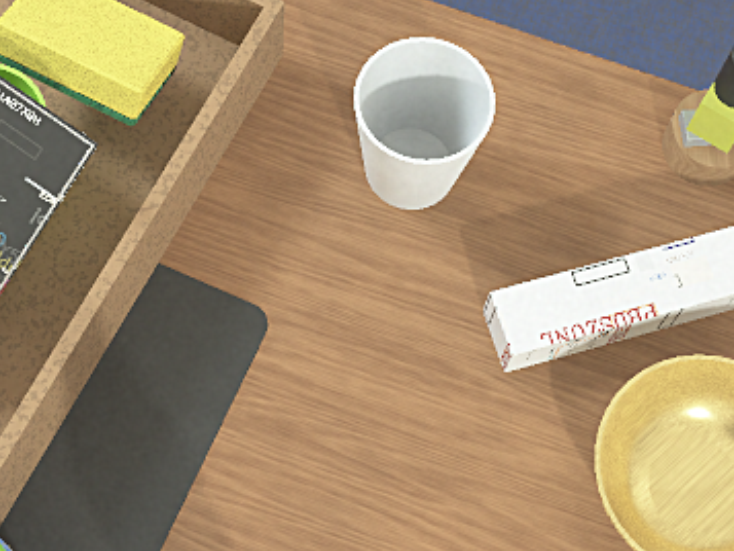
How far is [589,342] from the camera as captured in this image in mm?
1089

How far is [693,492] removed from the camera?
1072 millimetres

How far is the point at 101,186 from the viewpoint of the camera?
112.2cm

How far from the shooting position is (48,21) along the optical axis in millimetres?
1061

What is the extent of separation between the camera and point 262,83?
3.770 ft

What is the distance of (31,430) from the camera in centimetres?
100.3

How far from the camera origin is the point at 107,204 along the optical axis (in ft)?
3.665
